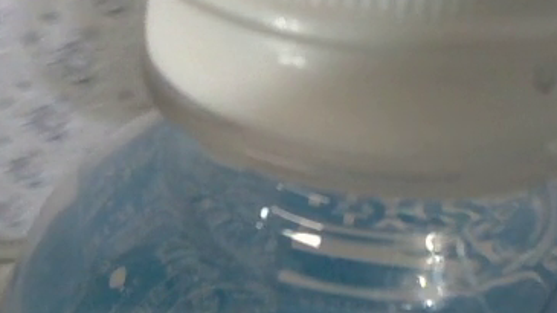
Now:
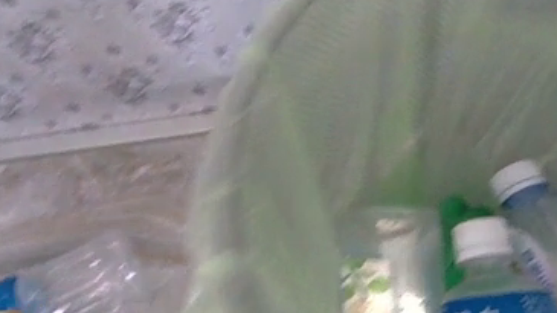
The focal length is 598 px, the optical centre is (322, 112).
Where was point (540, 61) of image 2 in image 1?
out of view
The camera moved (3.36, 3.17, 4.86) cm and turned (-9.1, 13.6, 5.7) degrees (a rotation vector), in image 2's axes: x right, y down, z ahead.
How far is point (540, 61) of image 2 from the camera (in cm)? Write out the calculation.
Match in image 1: out of view, so can't triangulate
Estimated depth ≈ 31.7 cm
